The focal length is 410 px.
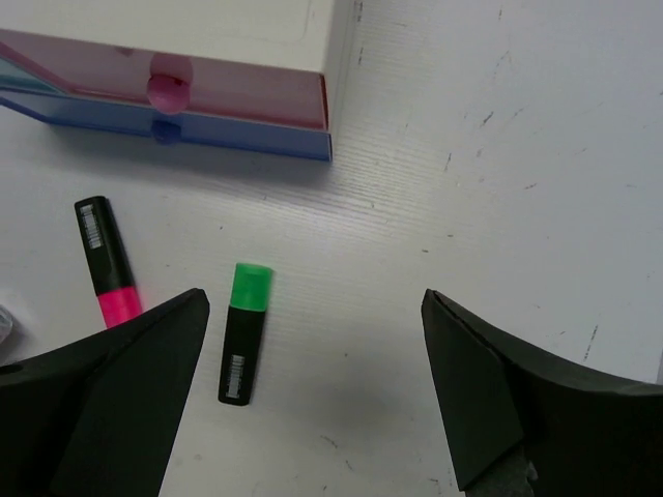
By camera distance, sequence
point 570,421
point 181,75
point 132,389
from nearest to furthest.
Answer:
point 570,421
point 132,389
point 181,75

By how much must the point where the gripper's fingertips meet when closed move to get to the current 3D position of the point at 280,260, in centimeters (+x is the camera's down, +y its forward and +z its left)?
(-1.2, 15.8, 3.3)

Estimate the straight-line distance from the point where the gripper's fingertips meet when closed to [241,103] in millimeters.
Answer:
109

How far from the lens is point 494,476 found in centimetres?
8.8

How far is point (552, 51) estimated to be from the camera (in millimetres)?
302

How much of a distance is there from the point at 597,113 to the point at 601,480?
12.70 inches

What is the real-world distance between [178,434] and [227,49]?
28.1cm

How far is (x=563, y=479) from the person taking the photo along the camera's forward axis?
0.218 feet

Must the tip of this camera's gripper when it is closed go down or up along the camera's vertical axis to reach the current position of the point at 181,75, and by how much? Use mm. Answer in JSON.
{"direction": "up", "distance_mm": 93}

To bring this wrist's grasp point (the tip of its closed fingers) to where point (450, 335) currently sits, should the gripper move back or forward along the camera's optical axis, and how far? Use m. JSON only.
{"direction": "back", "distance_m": 0.029}

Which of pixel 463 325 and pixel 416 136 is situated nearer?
pixel 463 325

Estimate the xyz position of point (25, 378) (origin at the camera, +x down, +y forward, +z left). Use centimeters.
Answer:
(2.1, 6.9, 5.3)

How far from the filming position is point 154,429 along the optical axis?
107 mm

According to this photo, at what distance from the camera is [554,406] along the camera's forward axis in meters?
0.064

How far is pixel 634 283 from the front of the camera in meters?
0.301

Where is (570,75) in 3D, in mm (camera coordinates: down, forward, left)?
(-135, 302, -179)

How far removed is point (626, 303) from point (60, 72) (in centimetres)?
38.8

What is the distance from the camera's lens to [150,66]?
16.7 cm

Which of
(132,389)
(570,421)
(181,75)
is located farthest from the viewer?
(181,75)

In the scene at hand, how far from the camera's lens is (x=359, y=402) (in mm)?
307

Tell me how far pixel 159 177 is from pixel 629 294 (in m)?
0.367

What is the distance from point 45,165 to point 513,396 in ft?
1.184

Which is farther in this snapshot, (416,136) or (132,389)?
(416,136)

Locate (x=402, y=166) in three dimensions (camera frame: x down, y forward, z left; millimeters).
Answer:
(-66, 305, -53)

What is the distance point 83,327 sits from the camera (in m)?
0.312

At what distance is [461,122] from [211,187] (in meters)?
0.195

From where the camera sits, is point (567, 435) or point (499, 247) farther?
point (499, 247)
